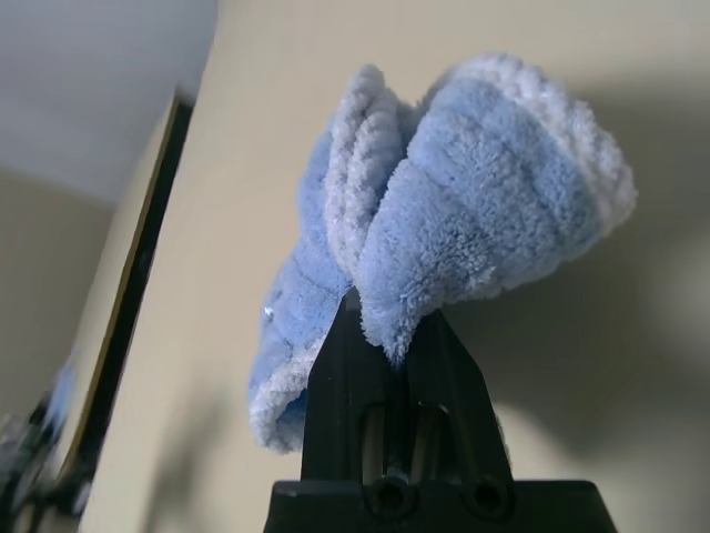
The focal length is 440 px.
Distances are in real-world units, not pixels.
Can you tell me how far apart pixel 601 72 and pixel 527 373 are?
0.381ft

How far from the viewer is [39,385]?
1.692 m

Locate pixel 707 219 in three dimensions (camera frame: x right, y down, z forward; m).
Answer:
(0.107, -0.014, 0.129)

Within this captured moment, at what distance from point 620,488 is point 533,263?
9.1 cm

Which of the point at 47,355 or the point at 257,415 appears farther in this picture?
the point at 47,355

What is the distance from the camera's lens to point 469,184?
0.083 metres

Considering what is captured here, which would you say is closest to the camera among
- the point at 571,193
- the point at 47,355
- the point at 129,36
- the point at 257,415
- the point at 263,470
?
the point at 571,193

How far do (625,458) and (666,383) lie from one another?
26 millimetres

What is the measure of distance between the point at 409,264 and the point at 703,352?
0.326 ft

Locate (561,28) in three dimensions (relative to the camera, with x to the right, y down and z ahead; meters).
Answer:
(0.089, -0.099, 0.180)

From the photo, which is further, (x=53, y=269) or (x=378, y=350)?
(x=53, y=269)

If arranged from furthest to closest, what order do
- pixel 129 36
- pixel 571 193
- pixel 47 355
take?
pixel 47 355
pixel 129 36
pixel 571 193

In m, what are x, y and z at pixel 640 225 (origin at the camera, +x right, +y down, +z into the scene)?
(0.096, -0.013, 0.142)

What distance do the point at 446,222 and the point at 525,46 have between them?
0.499ft

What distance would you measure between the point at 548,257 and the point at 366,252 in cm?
3.6

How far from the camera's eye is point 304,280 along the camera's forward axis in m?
0.126

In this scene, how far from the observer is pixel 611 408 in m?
0.135

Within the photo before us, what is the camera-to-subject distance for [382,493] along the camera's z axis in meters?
0.063

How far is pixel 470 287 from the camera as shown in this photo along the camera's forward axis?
0.296 feet

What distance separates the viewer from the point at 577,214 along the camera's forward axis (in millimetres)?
81

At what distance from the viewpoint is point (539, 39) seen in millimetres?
187

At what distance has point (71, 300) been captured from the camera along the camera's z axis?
1.775 m

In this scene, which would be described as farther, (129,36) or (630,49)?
(129,36)
